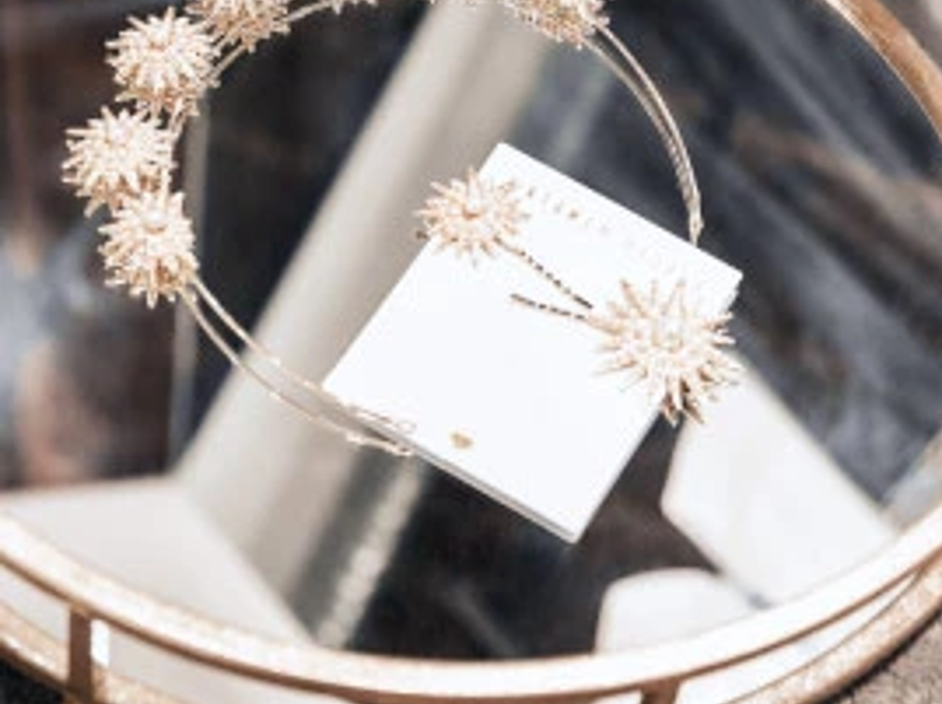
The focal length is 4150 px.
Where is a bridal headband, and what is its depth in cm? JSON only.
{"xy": [449, 215], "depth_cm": 96.8}
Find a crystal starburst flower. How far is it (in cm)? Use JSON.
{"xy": [667, 344], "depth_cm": 95.3}
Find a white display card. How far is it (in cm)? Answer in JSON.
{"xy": [523, 355], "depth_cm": 95.3}
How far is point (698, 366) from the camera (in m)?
0.95
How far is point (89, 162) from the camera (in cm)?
96.9
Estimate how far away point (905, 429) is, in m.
0.96
